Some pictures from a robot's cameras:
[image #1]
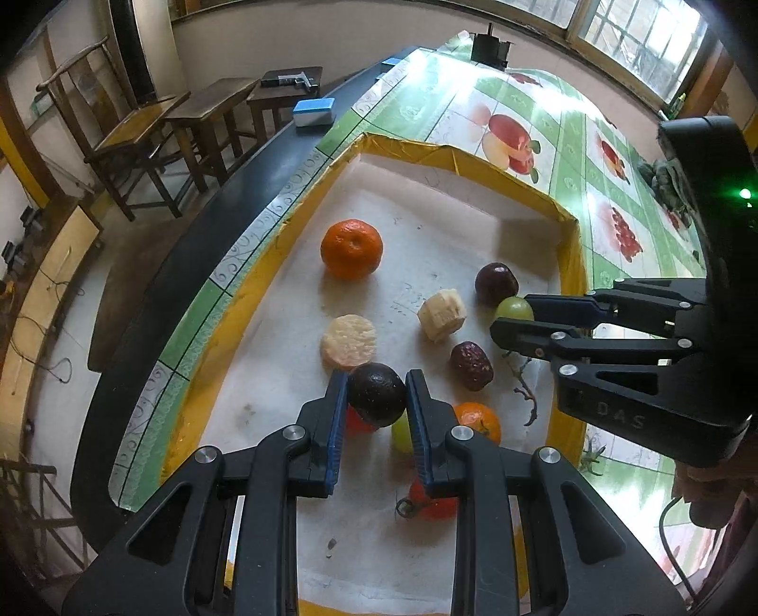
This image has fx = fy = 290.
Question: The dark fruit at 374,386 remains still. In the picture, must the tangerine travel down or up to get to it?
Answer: down

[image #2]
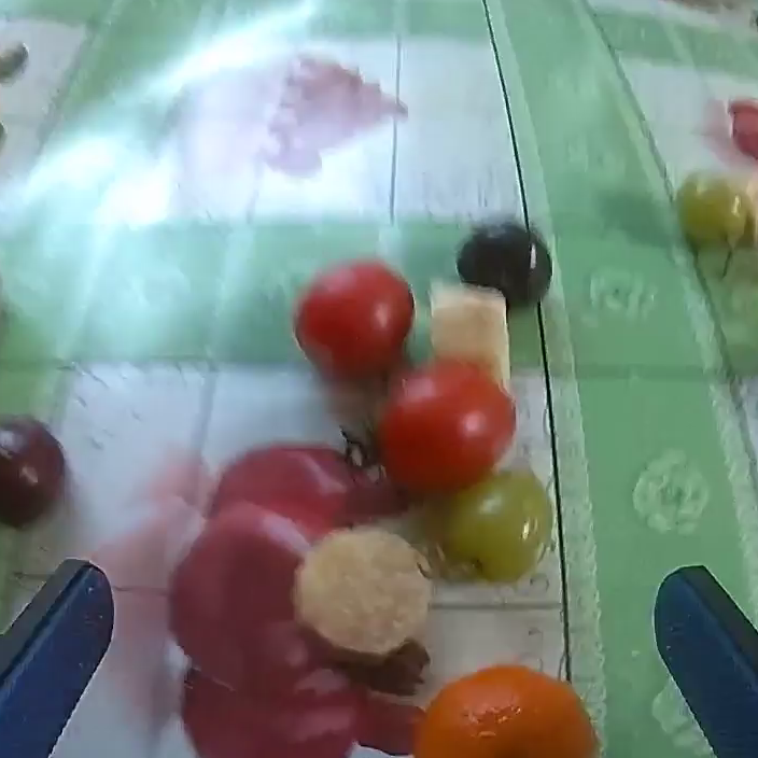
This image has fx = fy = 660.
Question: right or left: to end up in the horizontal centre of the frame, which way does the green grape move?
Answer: left

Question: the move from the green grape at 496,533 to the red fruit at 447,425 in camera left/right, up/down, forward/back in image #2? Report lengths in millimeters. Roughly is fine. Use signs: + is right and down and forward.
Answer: -10, -24, 7

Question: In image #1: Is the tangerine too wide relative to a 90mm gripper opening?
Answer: no

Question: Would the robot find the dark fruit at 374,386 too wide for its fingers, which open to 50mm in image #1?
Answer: no

